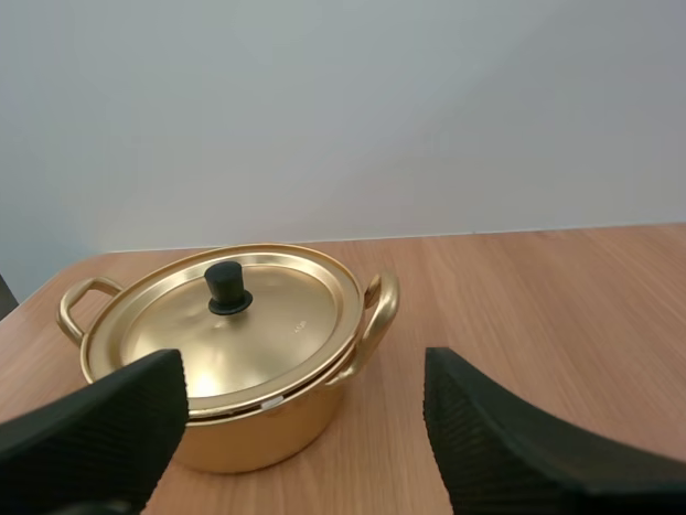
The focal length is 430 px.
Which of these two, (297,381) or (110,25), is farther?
(110,25)

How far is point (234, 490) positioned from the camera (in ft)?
0.80

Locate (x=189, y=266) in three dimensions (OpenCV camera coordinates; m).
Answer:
(-0.112, 0.006, 0.315)

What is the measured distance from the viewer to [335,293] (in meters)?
0.28

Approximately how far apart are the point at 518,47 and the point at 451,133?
98 millimetres

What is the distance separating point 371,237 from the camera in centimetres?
50.5

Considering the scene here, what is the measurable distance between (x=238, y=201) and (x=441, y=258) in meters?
0.23

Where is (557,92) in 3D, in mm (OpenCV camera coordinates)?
(212, -164, 417)

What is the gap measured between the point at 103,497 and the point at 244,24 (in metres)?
0.41

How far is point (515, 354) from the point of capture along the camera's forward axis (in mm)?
320

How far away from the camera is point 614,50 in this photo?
1.300 feet

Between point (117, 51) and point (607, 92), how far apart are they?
0.48 m

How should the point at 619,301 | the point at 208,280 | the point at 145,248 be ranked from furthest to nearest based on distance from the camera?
1. the point at 145,248
2. the point at 619,301
3. the point at 208,280

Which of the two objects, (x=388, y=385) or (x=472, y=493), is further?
(x=388, y=385)

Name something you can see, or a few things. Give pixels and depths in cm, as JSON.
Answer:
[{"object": "pot", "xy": [266, 430], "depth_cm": 22.3}]

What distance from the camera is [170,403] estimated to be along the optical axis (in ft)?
0.36

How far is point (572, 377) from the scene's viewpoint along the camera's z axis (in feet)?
0.97

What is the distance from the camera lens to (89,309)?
1.393ft
